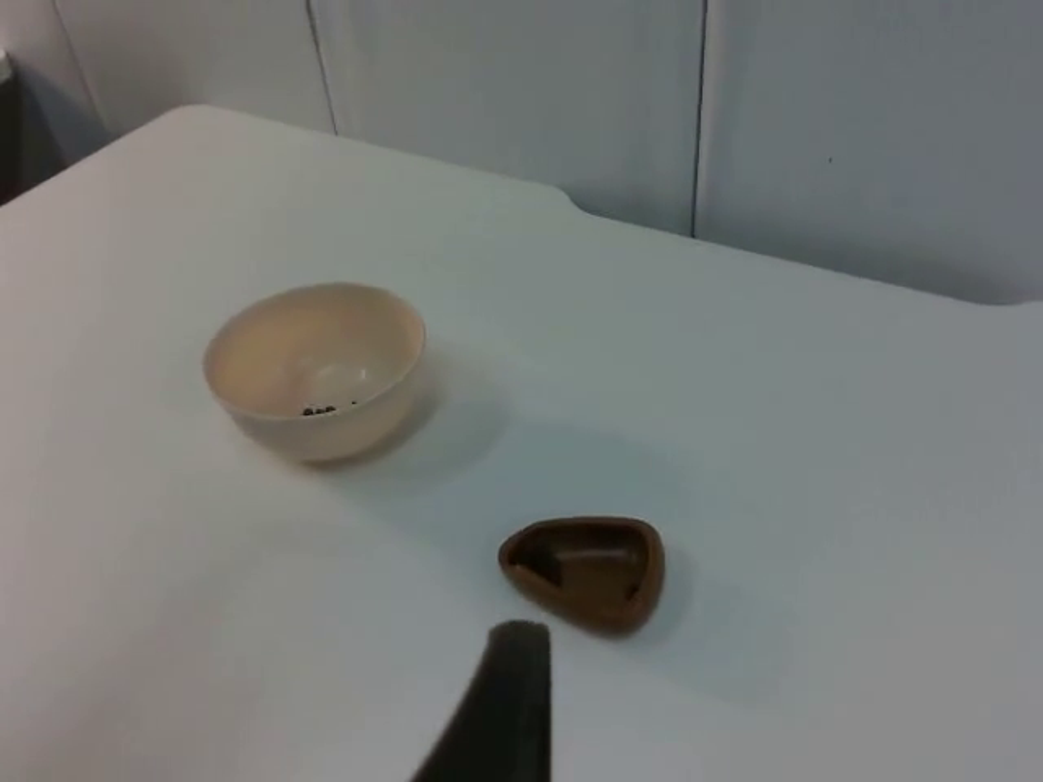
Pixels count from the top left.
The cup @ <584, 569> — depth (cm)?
57.8 cm.
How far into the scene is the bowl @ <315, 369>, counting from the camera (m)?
About 0.720 m.
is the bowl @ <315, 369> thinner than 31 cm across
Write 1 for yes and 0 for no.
1
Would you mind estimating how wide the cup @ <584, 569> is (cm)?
I'd put it at 8.9 cm.
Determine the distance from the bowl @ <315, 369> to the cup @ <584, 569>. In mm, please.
They're about 264 mm apart.
